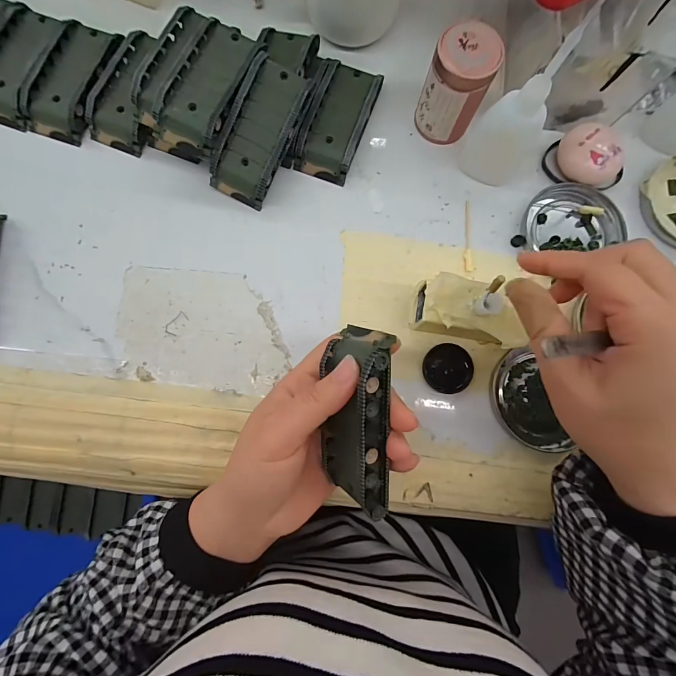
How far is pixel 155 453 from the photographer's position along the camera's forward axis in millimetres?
246

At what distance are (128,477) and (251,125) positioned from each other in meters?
0.265

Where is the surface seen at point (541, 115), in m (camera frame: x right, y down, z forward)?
(0.133, -0.145, 0.234)

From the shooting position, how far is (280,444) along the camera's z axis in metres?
0.181

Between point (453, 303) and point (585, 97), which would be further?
point (585, 97)

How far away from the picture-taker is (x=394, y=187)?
28.9cm

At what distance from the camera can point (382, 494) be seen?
194 mm

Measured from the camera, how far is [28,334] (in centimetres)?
26.2

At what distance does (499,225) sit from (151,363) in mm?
287

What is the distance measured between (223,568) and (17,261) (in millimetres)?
268

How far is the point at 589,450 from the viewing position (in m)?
0.187

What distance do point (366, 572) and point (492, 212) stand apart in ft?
0.948

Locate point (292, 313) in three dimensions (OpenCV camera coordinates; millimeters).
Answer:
(-34, -19, 271)

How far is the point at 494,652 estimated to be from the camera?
0.623 feet

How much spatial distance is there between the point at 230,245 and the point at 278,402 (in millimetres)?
139

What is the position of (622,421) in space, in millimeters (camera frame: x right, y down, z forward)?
(133, 39, 170)

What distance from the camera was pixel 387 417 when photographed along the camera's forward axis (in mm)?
183

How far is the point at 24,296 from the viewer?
0.871 ft

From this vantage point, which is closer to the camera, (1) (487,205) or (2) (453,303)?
(2) (453,303)

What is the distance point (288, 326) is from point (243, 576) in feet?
0.566

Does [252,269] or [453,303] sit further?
[252,269]
